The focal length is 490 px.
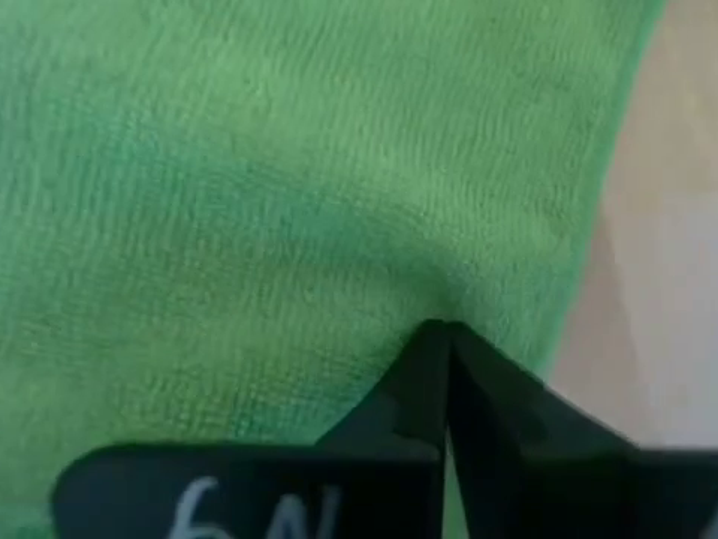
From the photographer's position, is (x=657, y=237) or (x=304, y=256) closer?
(x=304, y=256)

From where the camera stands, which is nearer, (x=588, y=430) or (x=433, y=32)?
(x=588, y=430)

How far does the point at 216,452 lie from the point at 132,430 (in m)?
0.068

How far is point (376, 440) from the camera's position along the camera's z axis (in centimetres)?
6.1

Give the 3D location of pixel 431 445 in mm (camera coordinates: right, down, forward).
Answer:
(10, 23, 64)

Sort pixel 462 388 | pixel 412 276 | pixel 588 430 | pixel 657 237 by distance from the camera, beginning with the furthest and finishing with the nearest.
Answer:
pixel 657 237 > pixel 412 276 > pixel 462 388 > pixel 588 430

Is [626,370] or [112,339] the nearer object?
[112,339]

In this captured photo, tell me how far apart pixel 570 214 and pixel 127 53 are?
105 millimetres

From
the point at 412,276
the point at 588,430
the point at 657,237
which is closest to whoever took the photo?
the point at 588,430

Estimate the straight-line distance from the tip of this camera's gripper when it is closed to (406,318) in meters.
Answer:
0.012

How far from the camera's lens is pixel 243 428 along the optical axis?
0.102m

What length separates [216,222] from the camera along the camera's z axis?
0.329 feet

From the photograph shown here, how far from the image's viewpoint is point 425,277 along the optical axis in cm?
11.0

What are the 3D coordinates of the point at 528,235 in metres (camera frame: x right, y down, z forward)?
(0.042, -0.008, 0.117)

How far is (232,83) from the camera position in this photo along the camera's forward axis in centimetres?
10.0

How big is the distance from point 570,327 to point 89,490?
11.4cm

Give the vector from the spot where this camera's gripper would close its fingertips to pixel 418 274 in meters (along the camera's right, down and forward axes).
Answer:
(-0.007, -0.017, 0.002)

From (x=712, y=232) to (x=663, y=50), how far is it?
2.13 inches

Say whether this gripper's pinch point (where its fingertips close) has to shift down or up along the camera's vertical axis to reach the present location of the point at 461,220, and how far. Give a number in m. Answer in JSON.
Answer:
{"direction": "up", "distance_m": 0.029}

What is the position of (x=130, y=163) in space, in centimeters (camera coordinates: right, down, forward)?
(-4.3, -2.0, 9.6)

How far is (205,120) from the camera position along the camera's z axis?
98 mm

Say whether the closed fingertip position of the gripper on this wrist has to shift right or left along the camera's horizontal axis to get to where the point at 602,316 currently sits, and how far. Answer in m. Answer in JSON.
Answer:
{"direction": "right", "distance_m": 0.045}

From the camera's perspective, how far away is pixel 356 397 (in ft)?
0.352

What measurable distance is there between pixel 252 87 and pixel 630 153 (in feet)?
0.325

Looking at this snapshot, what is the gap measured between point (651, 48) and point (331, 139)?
9.5 centimetres

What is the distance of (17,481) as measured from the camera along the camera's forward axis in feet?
0.307

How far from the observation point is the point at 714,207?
13.4 cm
